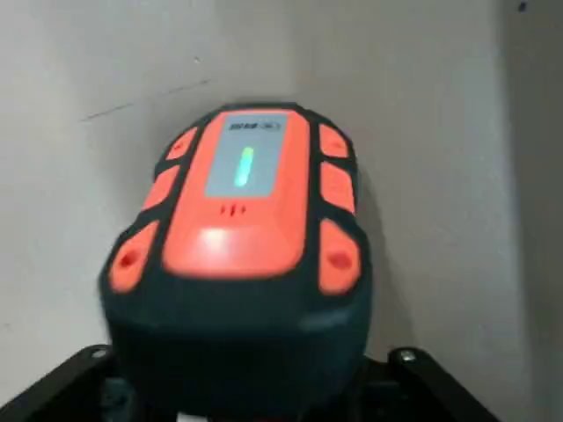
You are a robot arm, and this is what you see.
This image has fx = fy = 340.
Question: Looking at this photo, what's the depth of the point at (526, 316), in cm?
Answer: About 18.4 cm.

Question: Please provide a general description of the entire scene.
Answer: A black device with orange panels and a glowing green light is seen close up, in front of a plain, pale surface. Dark gripper parts are visible on both sides of it at the bottom of the image. The pale surface has a few faint marks and a darker band at the right.

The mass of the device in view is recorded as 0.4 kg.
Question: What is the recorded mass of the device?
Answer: 0.4 kg

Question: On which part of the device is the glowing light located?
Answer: The glowing light is on the grey panel at the top of the device.

Question: From where the camera stands, is the scanner at (246, 256) or the point at (177, 62) closer?
Answer: The scanner at (246, 256).

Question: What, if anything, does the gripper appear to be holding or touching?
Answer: The gripper appears to be holding the black and orange device between its dark fingers.

